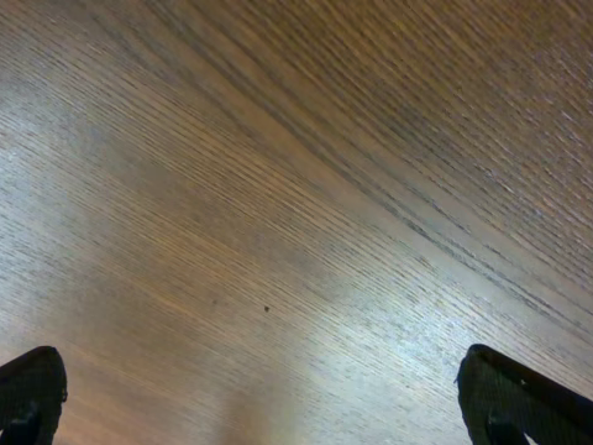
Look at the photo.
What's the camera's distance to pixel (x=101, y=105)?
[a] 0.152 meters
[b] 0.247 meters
a
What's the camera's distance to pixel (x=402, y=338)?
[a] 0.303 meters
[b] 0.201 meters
b
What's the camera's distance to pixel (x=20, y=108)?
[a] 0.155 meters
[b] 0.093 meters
a
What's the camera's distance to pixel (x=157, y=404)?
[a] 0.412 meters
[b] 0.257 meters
b
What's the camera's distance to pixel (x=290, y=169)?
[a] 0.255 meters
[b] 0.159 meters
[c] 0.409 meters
b
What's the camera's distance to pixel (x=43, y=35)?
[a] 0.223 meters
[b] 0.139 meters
b
